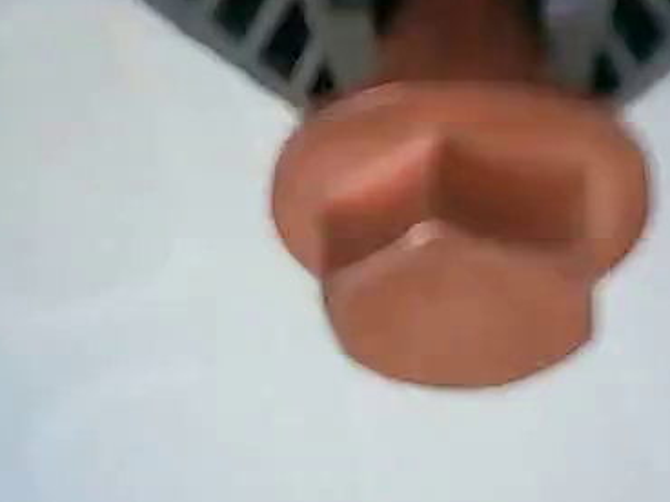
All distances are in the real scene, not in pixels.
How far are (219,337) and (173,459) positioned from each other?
0.138ft

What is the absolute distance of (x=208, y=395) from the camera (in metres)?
0.264

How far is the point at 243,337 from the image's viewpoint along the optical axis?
27.3cm

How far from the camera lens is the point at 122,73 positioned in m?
0.275

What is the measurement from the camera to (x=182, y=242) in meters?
0.273

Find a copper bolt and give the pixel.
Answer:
(456, 233)

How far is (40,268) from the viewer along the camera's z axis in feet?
0.831

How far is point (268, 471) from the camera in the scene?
0.266 metres

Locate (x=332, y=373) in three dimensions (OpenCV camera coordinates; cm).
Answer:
(-0.1, 4.2, 28.4)

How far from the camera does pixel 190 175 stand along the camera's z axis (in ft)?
0.917

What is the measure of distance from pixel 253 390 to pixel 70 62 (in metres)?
0.124

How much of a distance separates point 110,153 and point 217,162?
0.122ft

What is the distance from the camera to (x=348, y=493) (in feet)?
0.907

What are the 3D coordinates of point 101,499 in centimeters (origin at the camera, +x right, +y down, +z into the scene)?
(-7.0, 7.5, 24.2)

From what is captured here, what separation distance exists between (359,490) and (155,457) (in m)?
0.071
